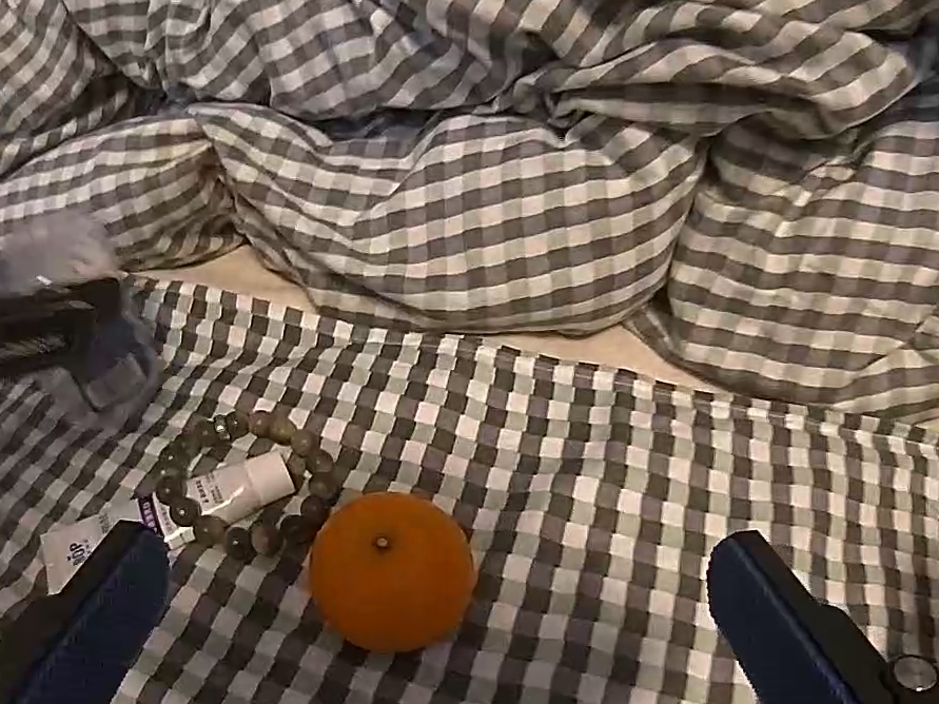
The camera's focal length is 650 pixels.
Measured from the camera, the grey-and-white checked sheet at (801, 36) is 205 mm away.
Measured from the camera, the orange at (391, 568) is 195 mm away.
Measured from the camera, the small white tube at (239, 488) is 247 mm away.
The real width of the orange at (391, 568) is roughly 55 mm.
